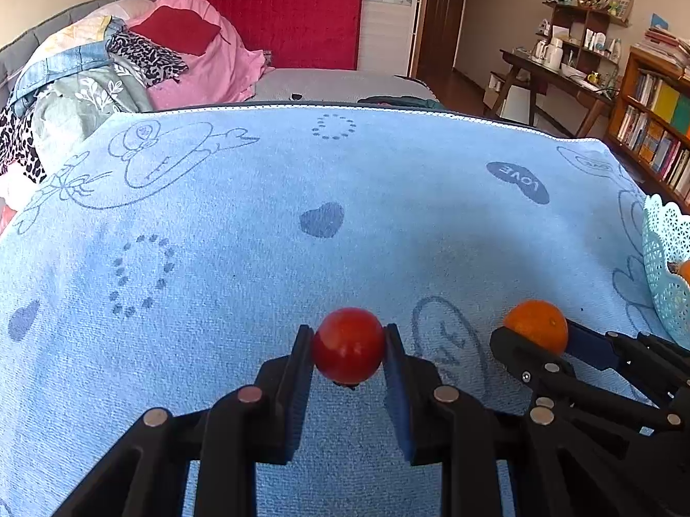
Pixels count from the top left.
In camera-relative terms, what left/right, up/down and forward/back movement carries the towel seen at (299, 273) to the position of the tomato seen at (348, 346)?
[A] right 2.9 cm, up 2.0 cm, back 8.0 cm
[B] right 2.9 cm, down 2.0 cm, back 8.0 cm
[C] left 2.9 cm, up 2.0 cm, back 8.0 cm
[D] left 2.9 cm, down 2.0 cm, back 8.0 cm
B
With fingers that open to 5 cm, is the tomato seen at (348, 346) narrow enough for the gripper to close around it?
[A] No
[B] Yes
B
